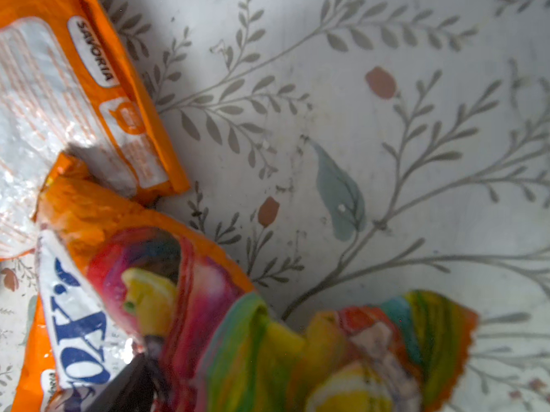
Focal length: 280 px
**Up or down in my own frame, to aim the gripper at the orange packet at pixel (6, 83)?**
up

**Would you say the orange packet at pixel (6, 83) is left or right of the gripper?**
left

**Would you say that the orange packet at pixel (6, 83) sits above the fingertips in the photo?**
yes

